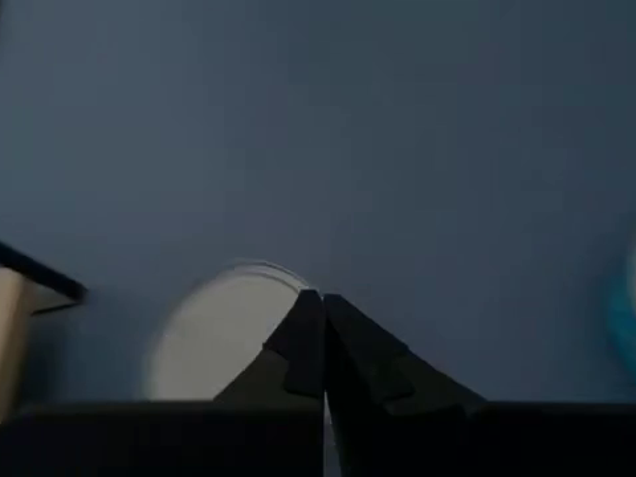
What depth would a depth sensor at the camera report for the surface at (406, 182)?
That's 9.0 inches.
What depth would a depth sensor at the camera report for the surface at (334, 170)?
That's 9.6 inches.
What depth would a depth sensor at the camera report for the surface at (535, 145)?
That's 8.6 inches.
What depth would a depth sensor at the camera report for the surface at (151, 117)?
That's 12.1 inches.
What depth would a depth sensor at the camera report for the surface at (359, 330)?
That's 3.3 inches.
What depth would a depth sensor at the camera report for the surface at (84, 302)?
That's 9.6 inches.
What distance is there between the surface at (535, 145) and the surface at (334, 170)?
Around 4.0 inches.
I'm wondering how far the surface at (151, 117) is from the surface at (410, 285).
My estimate is 8.8 inches.
